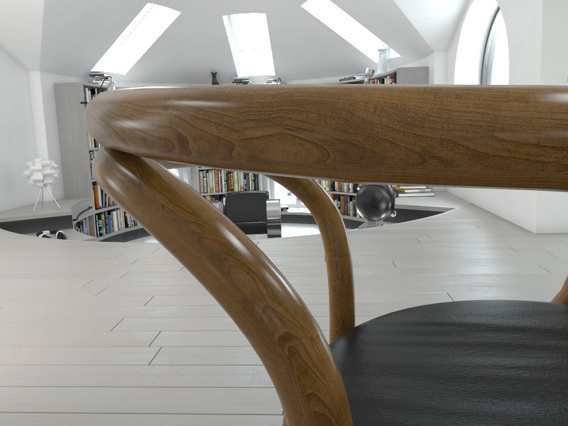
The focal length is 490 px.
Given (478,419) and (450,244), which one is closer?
(478,419)

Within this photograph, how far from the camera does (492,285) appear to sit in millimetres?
2147

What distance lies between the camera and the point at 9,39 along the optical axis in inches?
194

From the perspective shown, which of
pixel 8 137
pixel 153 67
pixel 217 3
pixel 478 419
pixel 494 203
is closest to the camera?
pixel 478 419

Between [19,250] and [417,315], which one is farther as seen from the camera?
[19,250]

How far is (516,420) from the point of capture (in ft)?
1.15

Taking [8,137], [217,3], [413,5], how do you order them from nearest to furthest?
[413,5] → [8,137] → [217,3]

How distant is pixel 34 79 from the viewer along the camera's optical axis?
18.1 feet

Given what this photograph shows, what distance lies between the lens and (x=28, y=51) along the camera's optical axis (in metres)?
5.14

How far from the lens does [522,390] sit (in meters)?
0.39

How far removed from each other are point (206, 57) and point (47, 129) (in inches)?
97.2

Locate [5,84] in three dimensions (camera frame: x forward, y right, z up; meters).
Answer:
(5.11, -2.89, 1.19)

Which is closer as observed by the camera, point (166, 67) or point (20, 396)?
point (20, 396)

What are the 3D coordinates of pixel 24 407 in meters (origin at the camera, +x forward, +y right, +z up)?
(1.30, -0.69, -0.56)

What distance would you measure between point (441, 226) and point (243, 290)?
3451mm

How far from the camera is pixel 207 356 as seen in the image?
1562 millimetres

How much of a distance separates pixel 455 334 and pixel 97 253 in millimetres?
2849

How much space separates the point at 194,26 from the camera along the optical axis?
6.46 m

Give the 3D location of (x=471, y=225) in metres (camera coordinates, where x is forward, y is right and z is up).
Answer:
(3.45, 1.32, -0.19)

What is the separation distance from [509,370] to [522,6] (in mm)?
3440

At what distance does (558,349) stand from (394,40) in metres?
5.60

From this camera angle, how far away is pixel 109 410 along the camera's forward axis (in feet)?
4.19

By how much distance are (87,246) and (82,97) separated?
124 inches
